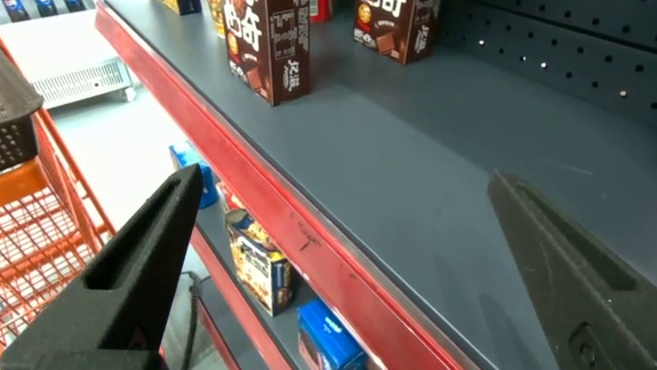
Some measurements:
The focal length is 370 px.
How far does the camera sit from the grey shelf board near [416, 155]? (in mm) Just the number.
326
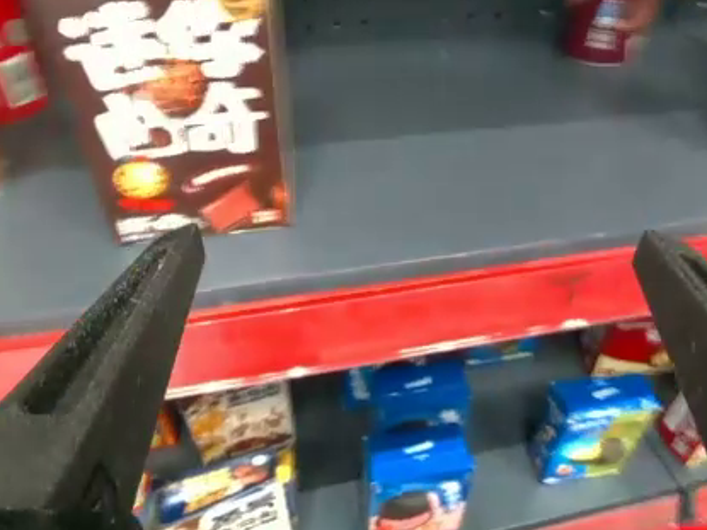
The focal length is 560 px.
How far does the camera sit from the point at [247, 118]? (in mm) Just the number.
259
